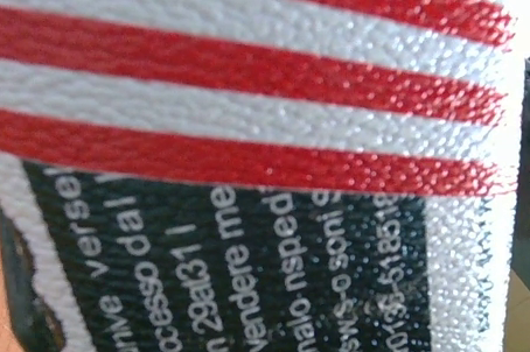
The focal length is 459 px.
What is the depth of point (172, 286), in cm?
5.6
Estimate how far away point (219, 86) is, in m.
0.050
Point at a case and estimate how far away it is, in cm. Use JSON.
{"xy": [263, 190], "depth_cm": 5.4}
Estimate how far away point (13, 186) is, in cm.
5.0
